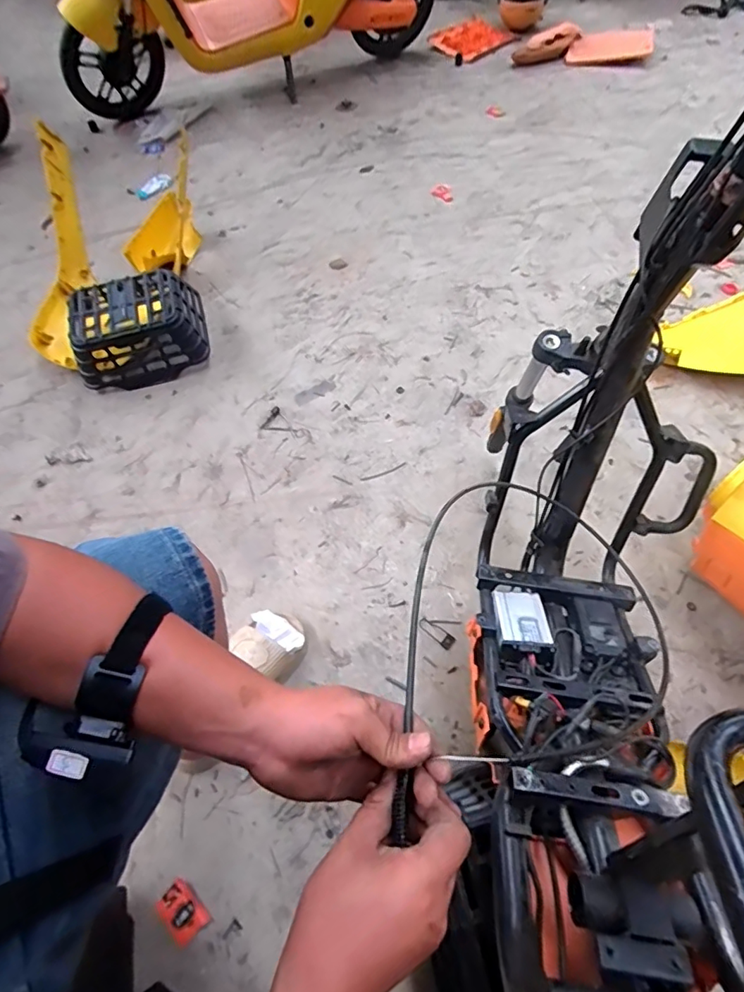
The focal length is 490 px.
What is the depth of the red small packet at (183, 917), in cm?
69.4
